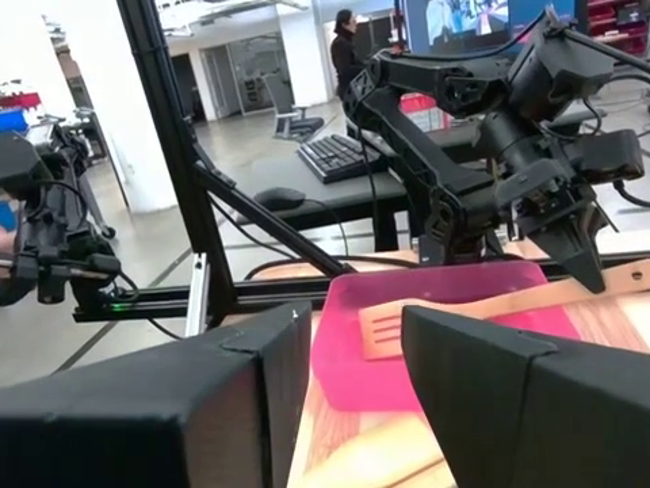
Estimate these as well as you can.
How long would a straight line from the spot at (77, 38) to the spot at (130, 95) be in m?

0.6

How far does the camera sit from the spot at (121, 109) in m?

4.1

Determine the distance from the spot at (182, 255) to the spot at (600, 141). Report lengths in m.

3.2

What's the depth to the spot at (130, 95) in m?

4.0

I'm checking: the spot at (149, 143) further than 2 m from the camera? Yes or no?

yes

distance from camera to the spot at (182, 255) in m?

3.3

